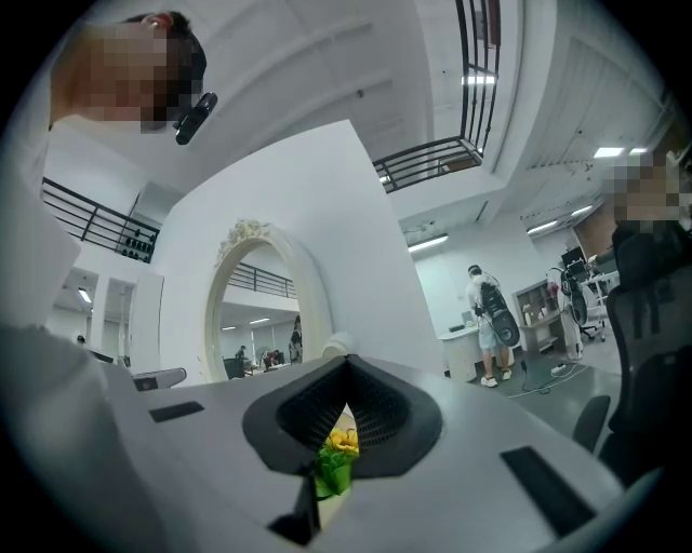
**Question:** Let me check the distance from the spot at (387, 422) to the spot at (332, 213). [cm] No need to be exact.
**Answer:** It comes to 45 centimeters.

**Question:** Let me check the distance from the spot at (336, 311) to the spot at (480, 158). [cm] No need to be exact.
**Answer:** It comes to 310 centimeters.

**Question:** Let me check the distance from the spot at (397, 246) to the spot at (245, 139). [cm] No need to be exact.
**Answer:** It comes to 505 centimeters.

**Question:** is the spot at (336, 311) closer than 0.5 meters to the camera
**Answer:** Yes.

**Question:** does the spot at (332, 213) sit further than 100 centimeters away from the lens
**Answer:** No.

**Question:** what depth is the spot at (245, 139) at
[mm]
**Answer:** Maybe 3004 millimeters.

